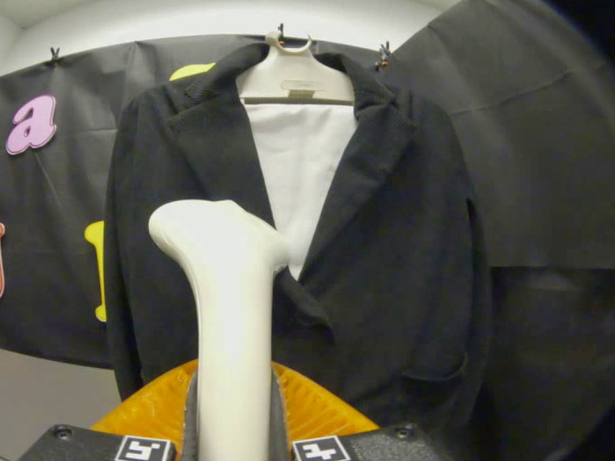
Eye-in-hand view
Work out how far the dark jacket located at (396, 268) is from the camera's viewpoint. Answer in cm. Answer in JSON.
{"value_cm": 28.1}
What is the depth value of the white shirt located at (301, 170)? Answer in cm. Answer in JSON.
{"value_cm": 28.2}
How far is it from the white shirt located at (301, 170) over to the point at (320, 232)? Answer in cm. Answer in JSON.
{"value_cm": 7.2}
